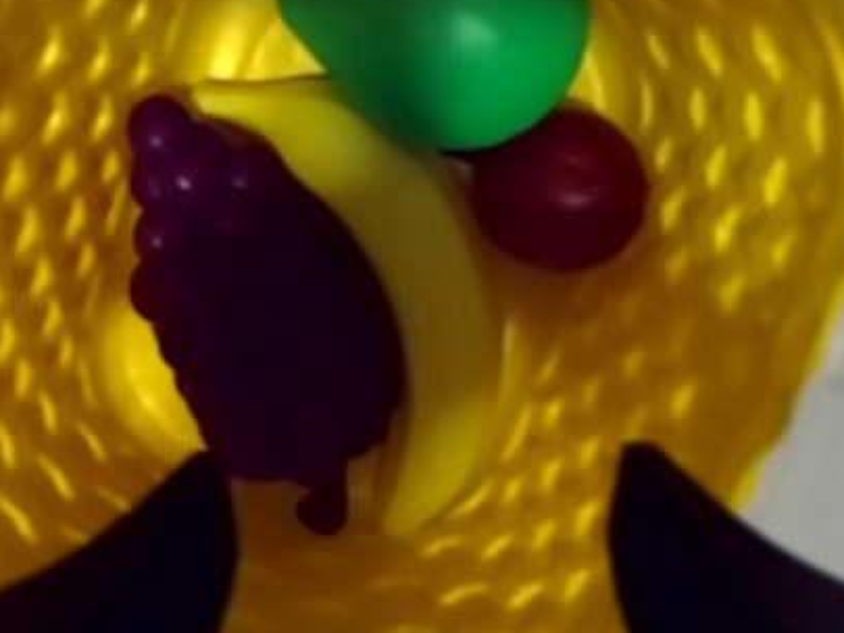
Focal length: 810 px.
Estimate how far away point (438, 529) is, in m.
0.23
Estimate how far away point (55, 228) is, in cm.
17.6
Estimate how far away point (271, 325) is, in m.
0.19
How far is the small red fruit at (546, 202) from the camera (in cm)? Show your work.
Actual span ≈ 4.5 cm
Edge pixels: (484, 234), (639, 156)
Apparent span = √((639 - 484)² + (234 - 156)²) = 174 px
Distance = focal length · actual span / apparent span = 810 · 4.5 / 174 = 20.9 cm
